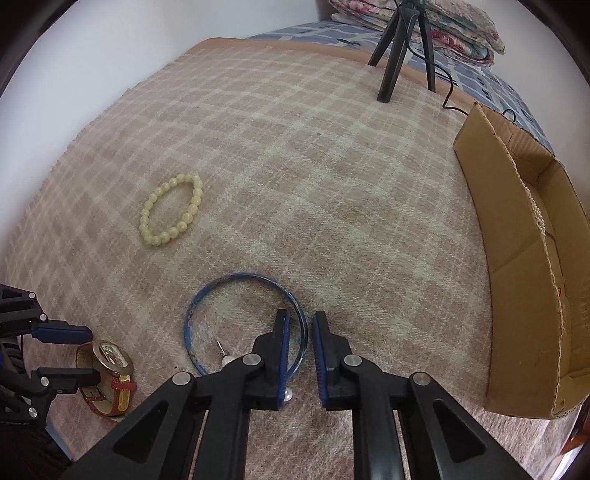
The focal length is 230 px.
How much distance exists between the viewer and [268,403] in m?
0.063

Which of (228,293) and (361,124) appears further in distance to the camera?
(361,124)

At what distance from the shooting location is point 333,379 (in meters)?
0.071

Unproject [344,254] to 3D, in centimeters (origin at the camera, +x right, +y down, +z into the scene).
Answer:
(2.8, -0.1, 13.3)

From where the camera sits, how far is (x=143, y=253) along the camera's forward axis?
0.453 ft

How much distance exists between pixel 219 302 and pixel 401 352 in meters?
0.107

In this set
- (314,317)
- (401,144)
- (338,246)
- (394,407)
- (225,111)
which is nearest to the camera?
(394,407)

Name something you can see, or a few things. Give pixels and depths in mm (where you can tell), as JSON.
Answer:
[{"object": "cardboard box", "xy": [523, 258]}, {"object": "tripod", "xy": [398, 48]}, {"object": "blue bangle", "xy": [207, 299]}, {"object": "plaid blanket", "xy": [295, 166], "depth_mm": 161}]

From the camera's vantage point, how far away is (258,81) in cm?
22.7

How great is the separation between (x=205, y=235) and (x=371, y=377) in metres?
0.126

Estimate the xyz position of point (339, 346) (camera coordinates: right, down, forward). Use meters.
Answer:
(0.018, 0.037, 0.089)

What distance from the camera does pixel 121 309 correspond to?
0.404 ft

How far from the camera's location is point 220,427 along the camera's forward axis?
4.7cm

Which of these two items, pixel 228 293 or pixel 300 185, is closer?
pixel 228 293

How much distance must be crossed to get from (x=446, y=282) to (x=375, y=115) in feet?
0.583

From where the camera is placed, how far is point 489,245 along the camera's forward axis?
0.123m

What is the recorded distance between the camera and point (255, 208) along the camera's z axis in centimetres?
14.7

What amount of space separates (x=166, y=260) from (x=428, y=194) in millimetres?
196
